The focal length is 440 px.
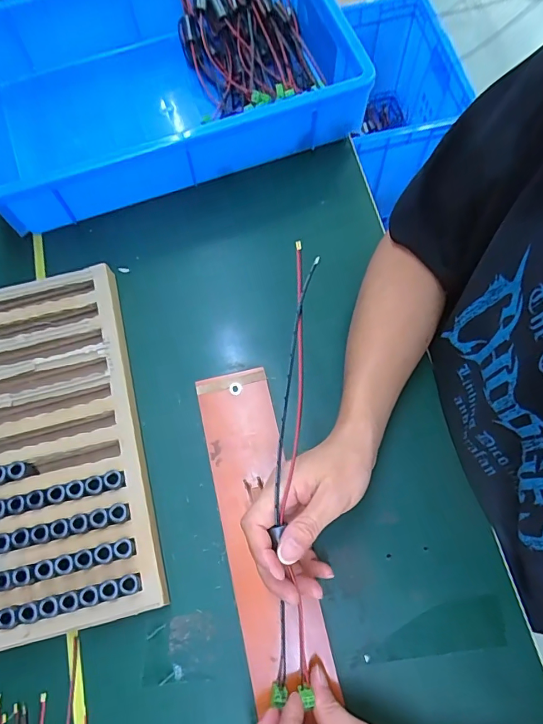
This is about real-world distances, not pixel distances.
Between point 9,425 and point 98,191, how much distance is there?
0.271 m

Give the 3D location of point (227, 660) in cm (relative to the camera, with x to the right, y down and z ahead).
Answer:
(-3.9, 26.3, 34.8)

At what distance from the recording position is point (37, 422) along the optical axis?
1.404ft

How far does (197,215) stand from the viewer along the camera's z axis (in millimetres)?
572

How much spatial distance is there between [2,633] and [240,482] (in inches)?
9.46

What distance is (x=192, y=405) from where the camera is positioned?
455mm

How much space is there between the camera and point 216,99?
2.044ft

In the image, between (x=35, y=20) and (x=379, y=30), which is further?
(x=379, y=30)

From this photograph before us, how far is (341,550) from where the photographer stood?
1.275ft

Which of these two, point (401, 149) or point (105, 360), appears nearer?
point (105, 360)

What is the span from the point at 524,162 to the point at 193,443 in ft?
1.119

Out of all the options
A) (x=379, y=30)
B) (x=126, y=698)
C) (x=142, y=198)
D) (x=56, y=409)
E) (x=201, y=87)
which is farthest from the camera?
(x=379, y=30)

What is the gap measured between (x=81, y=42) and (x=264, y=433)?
1.850 ft

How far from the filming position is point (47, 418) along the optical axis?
0.430 m

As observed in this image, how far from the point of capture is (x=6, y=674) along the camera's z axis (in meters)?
0.342

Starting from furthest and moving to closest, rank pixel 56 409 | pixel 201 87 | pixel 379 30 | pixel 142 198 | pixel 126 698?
pixel 379 30, pixel 201 87, pixel 142 198, pixel 56 409, pixel 126 698

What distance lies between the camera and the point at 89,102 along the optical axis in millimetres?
643

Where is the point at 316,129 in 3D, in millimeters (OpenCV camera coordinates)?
(51, -258, 568)

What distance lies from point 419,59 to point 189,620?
4.596 feet

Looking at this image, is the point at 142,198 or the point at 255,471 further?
the point at 142,198

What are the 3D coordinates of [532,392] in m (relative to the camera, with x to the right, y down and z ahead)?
(0.177, 0.024, 0.301)

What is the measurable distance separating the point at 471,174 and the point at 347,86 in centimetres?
23.7

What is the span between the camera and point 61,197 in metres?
0.510
